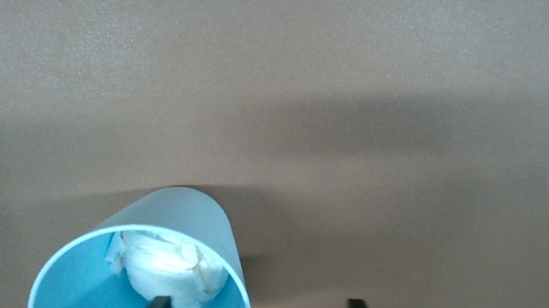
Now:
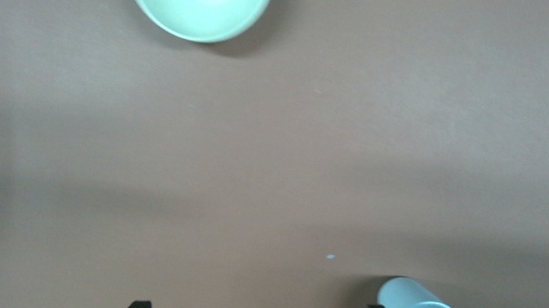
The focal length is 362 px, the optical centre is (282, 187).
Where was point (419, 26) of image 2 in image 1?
out of view
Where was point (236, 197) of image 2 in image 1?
[483, 94]
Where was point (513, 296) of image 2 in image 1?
out of view
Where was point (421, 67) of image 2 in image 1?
out of view
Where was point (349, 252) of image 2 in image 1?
out of view
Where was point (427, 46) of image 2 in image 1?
out of view
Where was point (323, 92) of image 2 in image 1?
out of view
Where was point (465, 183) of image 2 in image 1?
out of view
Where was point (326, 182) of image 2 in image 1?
out of view
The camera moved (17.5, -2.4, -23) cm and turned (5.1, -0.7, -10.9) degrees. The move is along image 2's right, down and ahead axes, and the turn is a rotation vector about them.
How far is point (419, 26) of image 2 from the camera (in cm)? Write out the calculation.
Match in image 1: out of view, so can't triangulate
Depth ~ 39.9 cm
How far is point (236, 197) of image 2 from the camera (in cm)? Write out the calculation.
Match in image 1: (483, 94)
Lens distortion: small
With the camera's turn undone = (483, 94) rotated by (-5.1, 0.7, 10.9) degrees = (497, 166)
Shift in x = 497 - 236 = 261 px
Pixels from centre = 497 - 282 = 215 px
Depth = (focal length * move right - pixels from centre * move ahead) / shift = (362 * 17.5 - 215 * (-23)) / 261 = (6335 - (-4945)) / 261 = 11280 / 261 = 43.2 cm
